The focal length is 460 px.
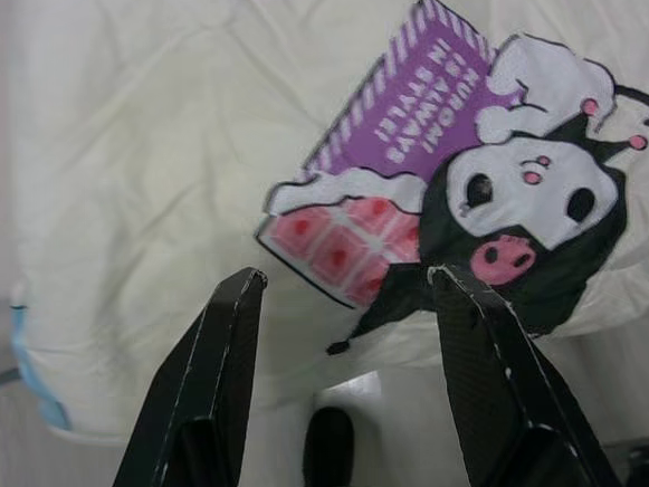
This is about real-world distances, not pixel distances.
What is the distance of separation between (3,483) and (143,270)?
0.663 m

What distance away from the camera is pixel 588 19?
0.289 metres

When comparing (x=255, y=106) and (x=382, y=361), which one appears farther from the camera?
(x=382, y=361)

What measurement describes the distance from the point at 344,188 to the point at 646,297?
0.932 ft

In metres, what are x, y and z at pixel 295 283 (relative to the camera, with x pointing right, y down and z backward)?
(-0.016, 0.023, -0.261)

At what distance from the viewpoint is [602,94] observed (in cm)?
28.3

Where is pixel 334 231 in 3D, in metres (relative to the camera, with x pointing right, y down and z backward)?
(0.006, -0.006, -0.256)

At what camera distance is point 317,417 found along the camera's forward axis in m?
0.684

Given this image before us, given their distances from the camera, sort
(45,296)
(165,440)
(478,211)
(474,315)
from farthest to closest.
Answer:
1. (478,211)
2. (45,296)
3. (474,315)
4. (165,440)

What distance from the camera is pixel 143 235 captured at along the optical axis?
23.9 centimetres

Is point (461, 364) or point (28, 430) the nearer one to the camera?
point (461, 364)

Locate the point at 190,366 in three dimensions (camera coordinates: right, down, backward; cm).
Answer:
(-2.2, 2.1, -7.6)

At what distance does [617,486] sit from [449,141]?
0.743 ft

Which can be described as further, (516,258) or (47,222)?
(516,258)

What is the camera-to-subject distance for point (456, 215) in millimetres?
266

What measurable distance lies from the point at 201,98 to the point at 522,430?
23.6 cm

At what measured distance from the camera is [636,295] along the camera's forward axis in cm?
36.5

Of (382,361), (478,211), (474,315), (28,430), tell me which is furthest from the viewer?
(28,430)

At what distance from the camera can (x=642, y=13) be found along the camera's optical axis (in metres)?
0.290

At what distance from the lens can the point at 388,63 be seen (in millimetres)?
261

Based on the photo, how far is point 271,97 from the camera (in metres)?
0.254

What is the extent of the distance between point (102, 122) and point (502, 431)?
249 millimetres

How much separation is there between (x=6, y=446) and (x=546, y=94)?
2.703ft
